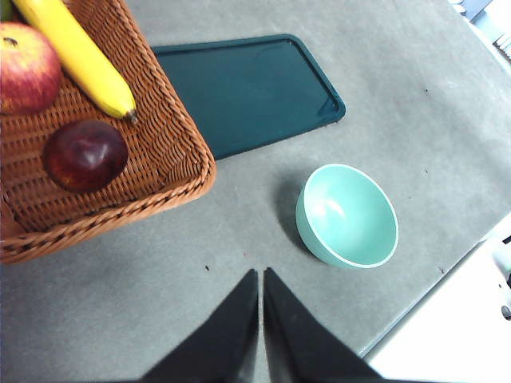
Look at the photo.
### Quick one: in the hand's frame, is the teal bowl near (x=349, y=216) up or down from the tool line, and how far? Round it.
12 cm down

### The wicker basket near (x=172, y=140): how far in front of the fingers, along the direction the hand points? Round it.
24 cm

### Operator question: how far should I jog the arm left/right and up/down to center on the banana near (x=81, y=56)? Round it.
17 cm left; 7 cm up

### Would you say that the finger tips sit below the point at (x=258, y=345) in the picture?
no

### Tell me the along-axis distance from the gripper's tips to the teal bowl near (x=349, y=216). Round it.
31 cm

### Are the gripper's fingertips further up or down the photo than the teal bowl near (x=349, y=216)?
down

